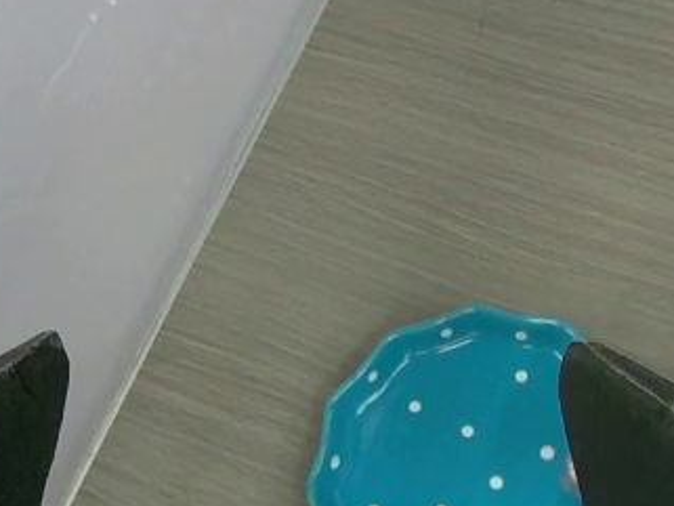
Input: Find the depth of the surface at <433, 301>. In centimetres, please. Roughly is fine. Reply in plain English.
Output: The camera is 51 cm from the surface at <433, 301>.
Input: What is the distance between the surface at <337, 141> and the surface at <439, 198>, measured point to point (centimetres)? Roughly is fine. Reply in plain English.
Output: 8 cm or so.
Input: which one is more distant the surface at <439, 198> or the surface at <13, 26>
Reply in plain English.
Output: The more distant is the surface at <439, 198>.
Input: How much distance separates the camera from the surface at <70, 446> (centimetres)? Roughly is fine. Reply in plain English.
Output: It's about 50 cm away.
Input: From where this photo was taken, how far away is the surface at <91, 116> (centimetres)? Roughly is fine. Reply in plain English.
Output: The camera is 44 cm from the surface at <91, 116>.
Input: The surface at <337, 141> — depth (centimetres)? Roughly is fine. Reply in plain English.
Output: About 56 cm.
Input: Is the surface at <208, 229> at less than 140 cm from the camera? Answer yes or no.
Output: Yes.
